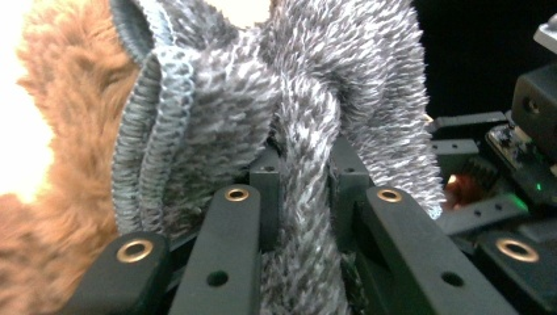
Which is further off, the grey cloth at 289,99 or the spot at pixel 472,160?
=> the spot at pixel 472,160
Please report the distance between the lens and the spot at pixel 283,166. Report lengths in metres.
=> 0.084 m
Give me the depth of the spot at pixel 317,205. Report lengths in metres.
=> 0.080 m
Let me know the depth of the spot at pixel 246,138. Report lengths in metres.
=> 0.081 m
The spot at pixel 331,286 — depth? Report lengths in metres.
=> 0.078 m
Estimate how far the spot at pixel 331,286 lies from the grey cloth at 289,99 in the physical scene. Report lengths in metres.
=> 0.055 m
